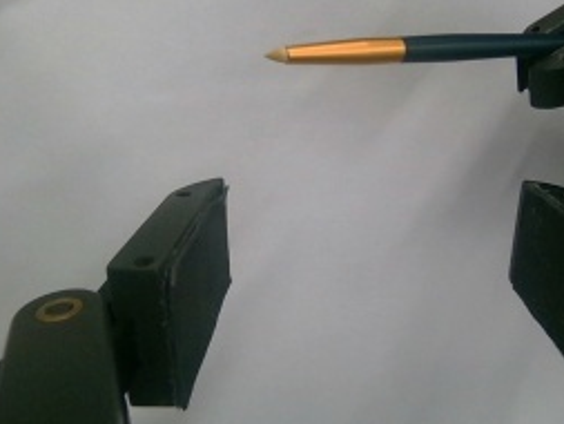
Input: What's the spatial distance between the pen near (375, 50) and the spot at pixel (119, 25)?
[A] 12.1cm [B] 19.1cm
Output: A
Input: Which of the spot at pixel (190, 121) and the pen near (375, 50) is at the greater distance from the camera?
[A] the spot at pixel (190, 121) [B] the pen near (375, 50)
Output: A
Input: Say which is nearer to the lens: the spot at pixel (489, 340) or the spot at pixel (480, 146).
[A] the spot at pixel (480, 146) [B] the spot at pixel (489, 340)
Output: B
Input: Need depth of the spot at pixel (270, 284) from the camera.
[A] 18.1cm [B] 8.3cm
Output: A
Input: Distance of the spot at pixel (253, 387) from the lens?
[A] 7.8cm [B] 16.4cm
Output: B
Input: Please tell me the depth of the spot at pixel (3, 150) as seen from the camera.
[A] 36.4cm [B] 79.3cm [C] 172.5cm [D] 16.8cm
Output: D
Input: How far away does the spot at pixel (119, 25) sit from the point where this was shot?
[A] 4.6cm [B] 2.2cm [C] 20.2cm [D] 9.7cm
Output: C
